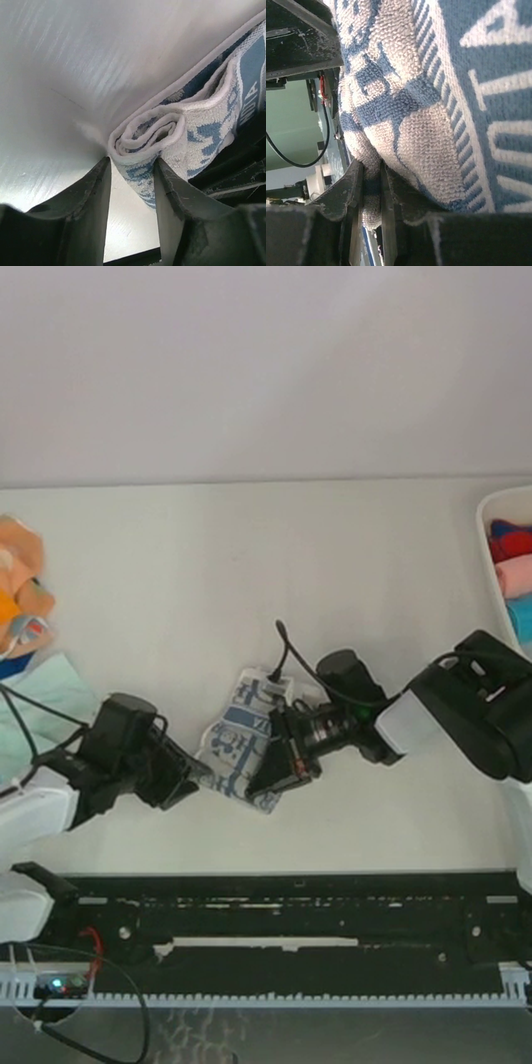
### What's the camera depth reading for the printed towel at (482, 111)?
7.0 centimeters

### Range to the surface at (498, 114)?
6.5 centimeters

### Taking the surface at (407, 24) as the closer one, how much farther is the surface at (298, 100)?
130.2 centimeters

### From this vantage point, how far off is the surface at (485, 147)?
7.4 centimeters

